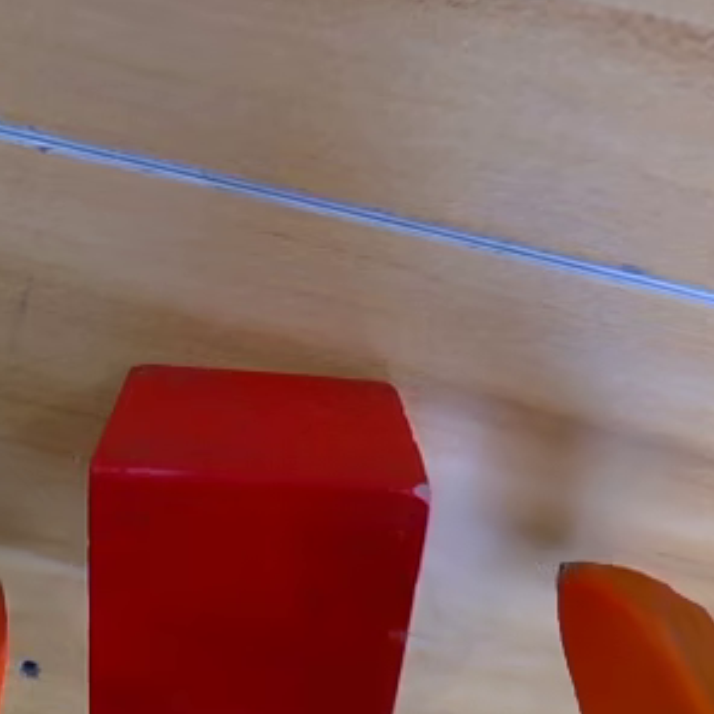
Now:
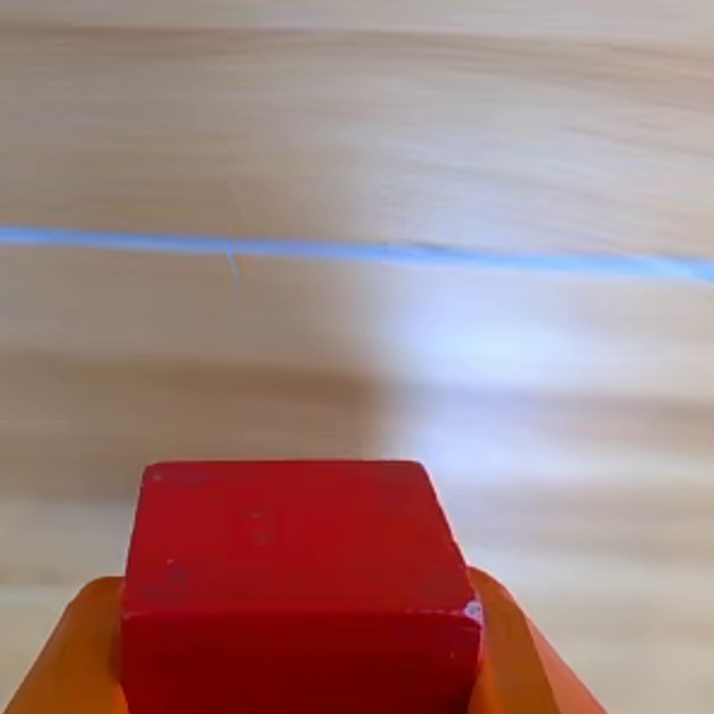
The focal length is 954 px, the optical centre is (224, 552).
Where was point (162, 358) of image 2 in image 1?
[304, 337]
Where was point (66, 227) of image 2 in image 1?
[230, 172]
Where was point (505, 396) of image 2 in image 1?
[666, 446]
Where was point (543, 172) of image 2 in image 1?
out of view
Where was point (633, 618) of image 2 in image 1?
out of view
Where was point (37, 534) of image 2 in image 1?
hidden
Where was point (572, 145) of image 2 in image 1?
out of view
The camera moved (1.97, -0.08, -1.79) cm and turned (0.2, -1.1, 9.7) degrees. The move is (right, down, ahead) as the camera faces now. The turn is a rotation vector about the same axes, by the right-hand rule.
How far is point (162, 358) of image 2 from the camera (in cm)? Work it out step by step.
Match in image 1: (304, 337)
Lens distortion: small
Corrected for the turn = (304, 337) rotated by (-0.2, 1.1, -9.7) degrees = (285, 328)
Disparity in x = 285 - 162 = 123 px
Pixels from centre = 285 - 224 = 61 px
Depth = (focal length * move right - pixels from centre * move ahead) / disparity = (954 * 1.97 - 61 * (-1.79)) / 123 = (1879.38 - (-109.19)) / 123 = 1988.57 / 123 = 16.2 cm
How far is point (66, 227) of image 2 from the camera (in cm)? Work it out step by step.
Match in image 1: (230, 172)
Lens distortion: small
Corrected for the turn = (230, 172) rotated by (-0.2, 1.1, -9.7) degrees = (184, 179)
Disparity in x = 184 - 66 = 118 px
Pixels from centre = 184 - 224 = -40 px
Depth = (focal length * move right - pixels from centre * move ahead) / disparity = (954 * 1.97 - (-40) * (-1.79)) / 118 = (1879.38 - 71.6) / 118 = 1807.78 / 118 = 15.3 cm
